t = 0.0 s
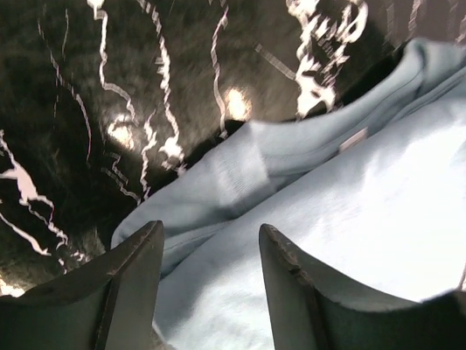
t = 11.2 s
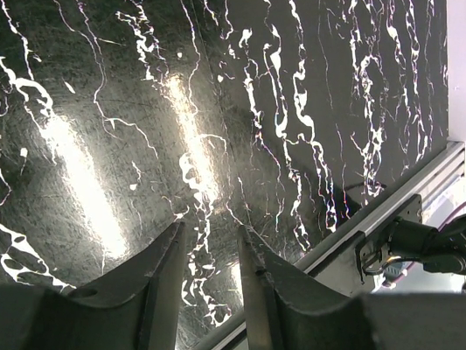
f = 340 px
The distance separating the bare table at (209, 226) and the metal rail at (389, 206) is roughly 14 in.
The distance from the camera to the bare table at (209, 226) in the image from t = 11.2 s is 14 in.
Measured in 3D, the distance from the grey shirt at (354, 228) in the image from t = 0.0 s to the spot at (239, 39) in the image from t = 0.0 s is 5 in.
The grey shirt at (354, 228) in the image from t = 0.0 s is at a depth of 8 in.
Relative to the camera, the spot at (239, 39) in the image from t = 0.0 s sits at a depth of 7 in.
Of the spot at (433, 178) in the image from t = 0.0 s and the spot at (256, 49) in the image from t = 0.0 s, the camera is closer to the spot at (256, 49) in the image from t = 0.0 s.
